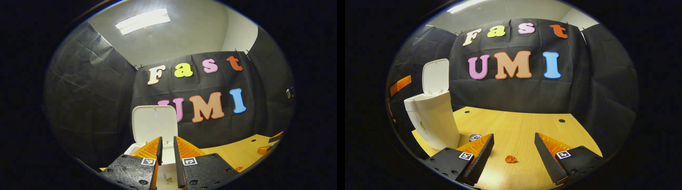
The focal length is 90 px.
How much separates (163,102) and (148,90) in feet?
0.85

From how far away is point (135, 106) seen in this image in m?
0.97

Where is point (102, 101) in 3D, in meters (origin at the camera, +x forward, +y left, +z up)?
(0.562, 0.572, -0.052)

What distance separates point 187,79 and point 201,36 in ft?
4.36

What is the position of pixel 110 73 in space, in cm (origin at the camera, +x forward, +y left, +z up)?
(65.5, 57.1, 24.9)

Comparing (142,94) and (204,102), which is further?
(142,94)

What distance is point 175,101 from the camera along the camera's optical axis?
0.85 m

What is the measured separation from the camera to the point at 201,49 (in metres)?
1.48

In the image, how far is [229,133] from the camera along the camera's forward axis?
1.900 ft

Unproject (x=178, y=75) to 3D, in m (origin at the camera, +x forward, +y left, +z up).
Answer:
(0.933, -0.112, 0.263)

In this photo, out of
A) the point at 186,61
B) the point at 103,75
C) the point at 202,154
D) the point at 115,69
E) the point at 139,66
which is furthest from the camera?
the point at 139,66

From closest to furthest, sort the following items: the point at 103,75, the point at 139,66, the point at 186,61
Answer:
1. the point at 103,75
2. the point at 186,61
3. the point at 139,66

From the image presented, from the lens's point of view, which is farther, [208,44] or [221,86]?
[208,44]

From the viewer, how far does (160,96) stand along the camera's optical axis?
0.93m

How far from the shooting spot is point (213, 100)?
0.72m

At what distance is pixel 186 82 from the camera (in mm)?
875

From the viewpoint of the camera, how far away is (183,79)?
0.90 metres

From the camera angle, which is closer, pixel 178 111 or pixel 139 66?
pixel 178 111

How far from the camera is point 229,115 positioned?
62.3cm

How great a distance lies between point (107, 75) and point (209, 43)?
1.93 m

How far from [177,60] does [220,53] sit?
0.61m

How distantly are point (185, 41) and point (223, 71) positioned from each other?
115.7cm

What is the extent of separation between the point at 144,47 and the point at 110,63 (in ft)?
3.69
